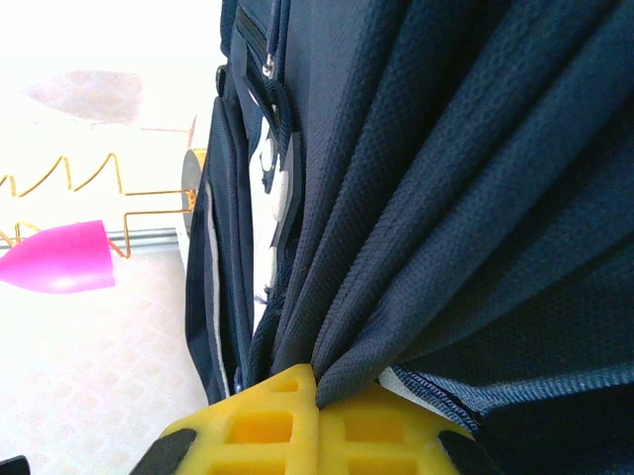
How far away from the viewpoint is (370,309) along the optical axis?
66mm

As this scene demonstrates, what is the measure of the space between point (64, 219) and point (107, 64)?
20.8 cm

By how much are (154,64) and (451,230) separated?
0.560 meters

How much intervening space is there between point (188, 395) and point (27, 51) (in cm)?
59.6

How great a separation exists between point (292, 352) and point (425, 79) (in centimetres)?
6.2

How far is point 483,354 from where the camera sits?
2.64 inches

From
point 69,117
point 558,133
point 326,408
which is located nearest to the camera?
point 558,133

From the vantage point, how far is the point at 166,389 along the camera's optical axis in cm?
72.8

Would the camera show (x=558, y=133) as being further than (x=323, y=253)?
No

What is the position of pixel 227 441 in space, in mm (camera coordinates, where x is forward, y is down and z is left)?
(62, 32, 14)

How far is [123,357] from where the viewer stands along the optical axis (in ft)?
2.385

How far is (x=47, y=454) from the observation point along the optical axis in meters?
0.612

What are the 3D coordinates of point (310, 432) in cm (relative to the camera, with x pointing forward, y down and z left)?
(6.3, 3.1, 0.1)

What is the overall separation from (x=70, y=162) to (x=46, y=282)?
0.194 metres

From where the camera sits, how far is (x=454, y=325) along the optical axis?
6.4 cm

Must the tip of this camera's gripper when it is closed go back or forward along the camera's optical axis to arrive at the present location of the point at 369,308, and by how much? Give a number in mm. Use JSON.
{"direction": "back", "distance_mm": 27}

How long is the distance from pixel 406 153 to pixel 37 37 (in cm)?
53.5

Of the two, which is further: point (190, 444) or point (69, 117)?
point (69, 117)

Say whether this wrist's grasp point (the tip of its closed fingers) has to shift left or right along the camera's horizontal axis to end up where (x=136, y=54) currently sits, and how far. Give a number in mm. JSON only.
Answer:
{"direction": "left", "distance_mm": 229}

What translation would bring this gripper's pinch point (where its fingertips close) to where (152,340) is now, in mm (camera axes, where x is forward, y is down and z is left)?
(669, 161, 324)

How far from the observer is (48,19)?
1.369 ft

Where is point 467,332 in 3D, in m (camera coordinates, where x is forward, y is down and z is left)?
(0.063, 0.015, -0.024)

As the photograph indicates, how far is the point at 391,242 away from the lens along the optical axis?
61 millimetres

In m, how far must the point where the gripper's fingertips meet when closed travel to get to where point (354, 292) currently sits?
0.037

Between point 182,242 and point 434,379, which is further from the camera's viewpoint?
point 182,242

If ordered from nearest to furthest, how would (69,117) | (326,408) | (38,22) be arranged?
(326,408) < (38,22) < (69,117)

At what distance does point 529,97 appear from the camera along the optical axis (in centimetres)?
4.7
